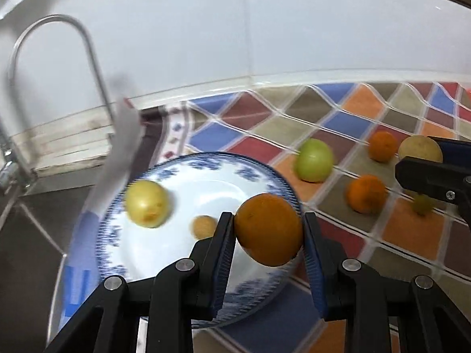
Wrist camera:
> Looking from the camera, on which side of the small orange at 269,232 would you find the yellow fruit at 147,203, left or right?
left
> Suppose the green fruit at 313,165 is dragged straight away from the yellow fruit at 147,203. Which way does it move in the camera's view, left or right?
right
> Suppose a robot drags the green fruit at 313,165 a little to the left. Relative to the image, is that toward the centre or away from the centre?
toward the centre
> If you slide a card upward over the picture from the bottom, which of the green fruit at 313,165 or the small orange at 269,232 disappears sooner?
the small orange
